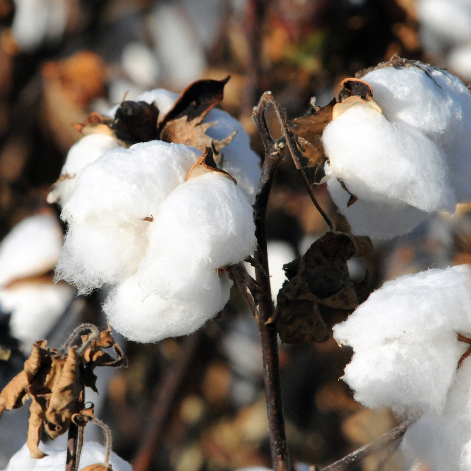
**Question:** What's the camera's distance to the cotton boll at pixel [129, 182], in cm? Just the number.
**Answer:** 33.5

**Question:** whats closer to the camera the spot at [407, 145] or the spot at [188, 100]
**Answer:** spot at [407, 145]

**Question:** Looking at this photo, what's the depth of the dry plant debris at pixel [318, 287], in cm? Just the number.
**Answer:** 37.4

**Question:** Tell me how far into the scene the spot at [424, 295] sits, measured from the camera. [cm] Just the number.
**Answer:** 35.0

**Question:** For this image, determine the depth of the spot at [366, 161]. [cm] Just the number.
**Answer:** 35.5

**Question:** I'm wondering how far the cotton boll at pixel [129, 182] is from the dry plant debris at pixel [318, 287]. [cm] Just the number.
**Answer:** 8.9

